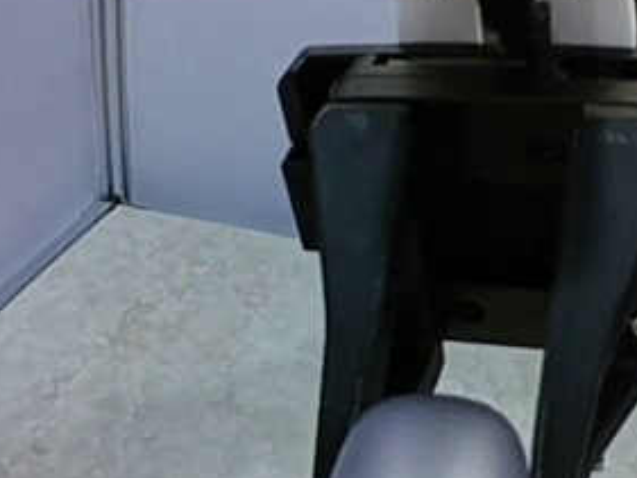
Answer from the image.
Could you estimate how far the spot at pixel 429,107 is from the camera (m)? Maybe 0.148 meters.
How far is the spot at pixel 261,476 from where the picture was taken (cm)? About 55.2 centimeters.
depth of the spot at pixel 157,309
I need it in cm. 73.7 centimeters.
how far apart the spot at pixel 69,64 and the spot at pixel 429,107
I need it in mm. Straight line: 768 millimeters.
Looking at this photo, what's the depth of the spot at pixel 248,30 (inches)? Around 33.2 inches.
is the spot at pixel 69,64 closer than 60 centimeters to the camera no
